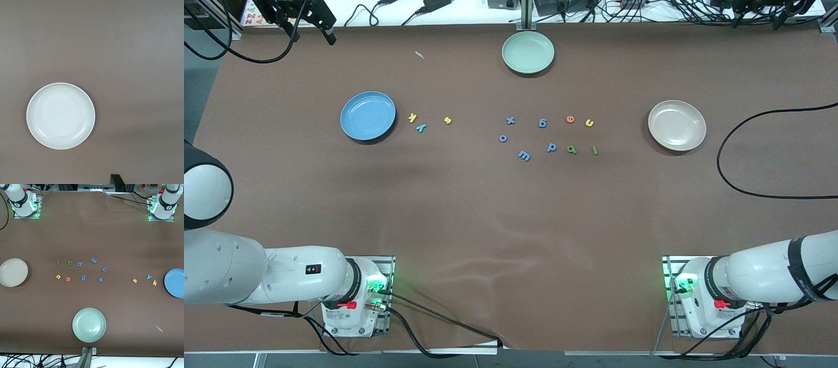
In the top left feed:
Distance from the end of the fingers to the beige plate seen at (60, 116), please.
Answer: It measures 40.0 centimetres.
